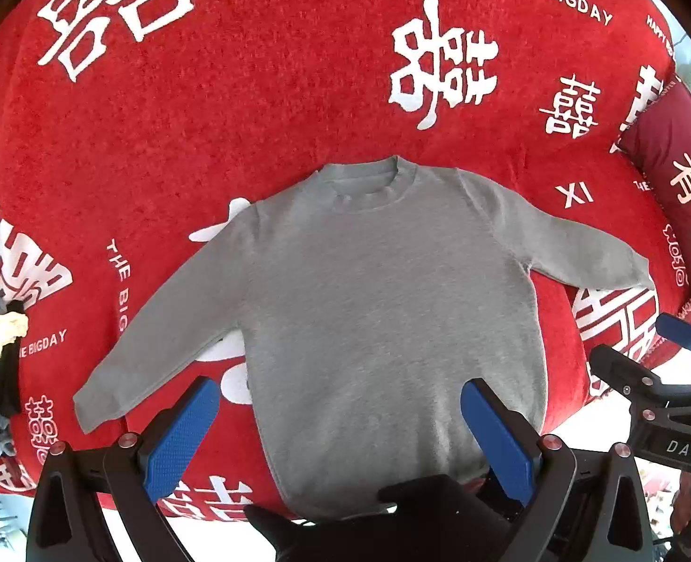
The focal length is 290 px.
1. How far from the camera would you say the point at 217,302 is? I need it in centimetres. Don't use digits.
forty centimetres
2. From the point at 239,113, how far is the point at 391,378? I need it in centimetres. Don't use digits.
forty centimetres
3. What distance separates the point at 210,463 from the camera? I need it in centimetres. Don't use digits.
thirty-three centimetres
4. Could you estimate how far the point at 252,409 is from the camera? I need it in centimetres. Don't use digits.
thirty-six centimetres
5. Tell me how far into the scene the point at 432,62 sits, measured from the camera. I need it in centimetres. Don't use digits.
thirty-two centimetres
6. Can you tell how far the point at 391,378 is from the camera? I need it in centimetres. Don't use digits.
thirty-six centimetres
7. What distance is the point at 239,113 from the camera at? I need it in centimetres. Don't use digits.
thirty-two centimetres
